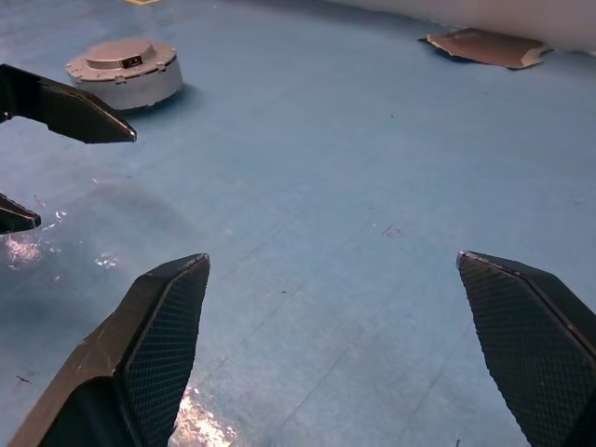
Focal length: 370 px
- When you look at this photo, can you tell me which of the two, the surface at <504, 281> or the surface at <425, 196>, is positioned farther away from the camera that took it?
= surface at <425, 196>
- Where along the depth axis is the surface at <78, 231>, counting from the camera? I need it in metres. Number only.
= 0.225
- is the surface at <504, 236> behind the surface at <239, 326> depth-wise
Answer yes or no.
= Yes.
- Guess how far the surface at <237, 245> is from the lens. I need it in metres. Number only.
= 0.214
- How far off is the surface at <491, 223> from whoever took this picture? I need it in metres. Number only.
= 0.221
